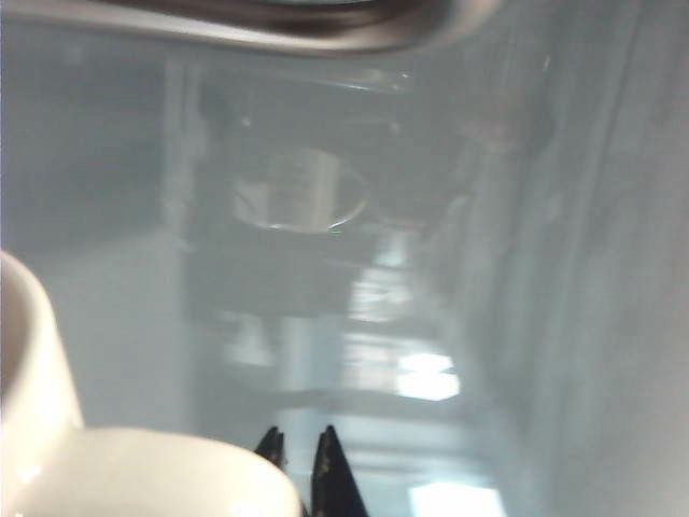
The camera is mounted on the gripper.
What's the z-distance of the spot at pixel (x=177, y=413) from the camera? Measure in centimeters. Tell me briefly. Estimated at 40.5 cm.
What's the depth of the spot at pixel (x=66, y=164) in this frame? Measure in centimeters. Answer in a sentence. That's 35.0 cm.
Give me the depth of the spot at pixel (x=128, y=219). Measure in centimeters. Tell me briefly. Estimated at 36.0 cm.
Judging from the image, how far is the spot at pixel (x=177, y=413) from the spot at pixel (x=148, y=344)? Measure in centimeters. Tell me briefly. Somewhere around 6.4 cm.
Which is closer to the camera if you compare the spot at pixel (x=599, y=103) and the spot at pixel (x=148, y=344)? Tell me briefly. The spot at pixel (x=599, y=103), it seems.
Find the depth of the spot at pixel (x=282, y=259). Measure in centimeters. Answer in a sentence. It's 36.8 cm away.
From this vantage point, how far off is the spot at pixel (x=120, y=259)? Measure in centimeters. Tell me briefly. 36.9 cm from the camera.
